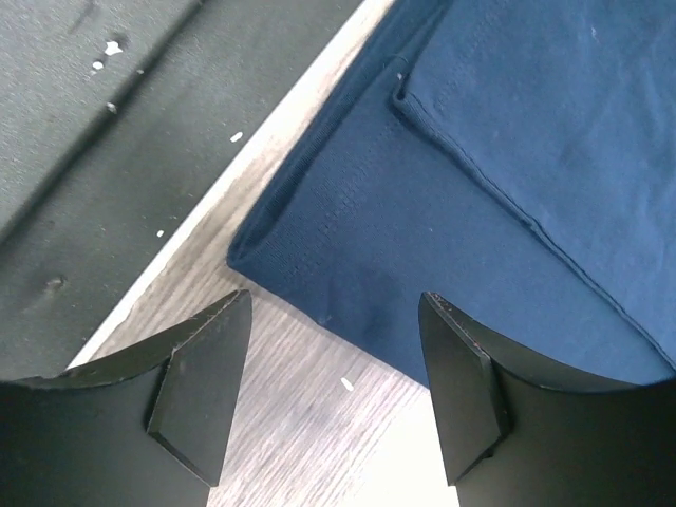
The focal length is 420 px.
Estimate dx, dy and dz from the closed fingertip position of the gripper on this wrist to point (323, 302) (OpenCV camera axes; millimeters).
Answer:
(-4, 2, 18)

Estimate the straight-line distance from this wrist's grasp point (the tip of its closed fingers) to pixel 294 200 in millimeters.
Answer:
40

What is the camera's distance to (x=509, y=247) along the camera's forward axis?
20.2cm

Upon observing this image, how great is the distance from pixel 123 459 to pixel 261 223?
0.096 metres

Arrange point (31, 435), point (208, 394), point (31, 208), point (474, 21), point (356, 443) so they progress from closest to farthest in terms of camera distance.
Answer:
point (31, 435) → point (208, 394) → point (31, 208) → point (474, 21) → point (356, 443)

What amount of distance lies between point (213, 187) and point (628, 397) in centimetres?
13.4

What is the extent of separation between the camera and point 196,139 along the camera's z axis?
0.143 meters

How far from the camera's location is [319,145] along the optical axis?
0.151 metres

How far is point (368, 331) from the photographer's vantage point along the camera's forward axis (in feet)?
0.583

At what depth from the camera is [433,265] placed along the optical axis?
0.187 metres

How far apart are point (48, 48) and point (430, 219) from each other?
14.2 cm

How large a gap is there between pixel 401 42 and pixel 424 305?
0.328 ft

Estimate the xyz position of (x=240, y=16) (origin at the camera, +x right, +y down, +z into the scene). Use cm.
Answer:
(-3.4, -8.0, 13.9)

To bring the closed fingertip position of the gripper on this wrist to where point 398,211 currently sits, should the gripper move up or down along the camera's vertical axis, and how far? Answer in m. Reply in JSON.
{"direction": "up", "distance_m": 0.035}

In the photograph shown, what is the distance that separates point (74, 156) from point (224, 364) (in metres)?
0.076

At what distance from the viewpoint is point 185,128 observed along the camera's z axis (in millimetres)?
141

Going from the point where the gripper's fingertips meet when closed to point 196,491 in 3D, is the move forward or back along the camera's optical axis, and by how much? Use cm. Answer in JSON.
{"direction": "back", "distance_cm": 5.1}

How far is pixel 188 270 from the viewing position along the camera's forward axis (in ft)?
0.488

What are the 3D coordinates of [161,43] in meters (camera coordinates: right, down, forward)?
(-0.052, -0.061, 0.120)

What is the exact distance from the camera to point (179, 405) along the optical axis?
0.282ft

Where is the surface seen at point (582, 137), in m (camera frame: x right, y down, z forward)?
(0.120, -0.057, 0.202)

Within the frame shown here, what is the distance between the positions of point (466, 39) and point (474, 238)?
0.276 ft

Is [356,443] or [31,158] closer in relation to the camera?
[31,158]

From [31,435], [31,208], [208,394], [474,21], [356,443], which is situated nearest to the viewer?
[31,435]

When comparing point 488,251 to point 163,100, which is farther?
point 488,251

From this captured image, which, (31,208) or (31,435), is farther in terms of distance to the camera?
(31,208)

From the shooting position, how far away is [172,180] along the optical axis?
14.3cm
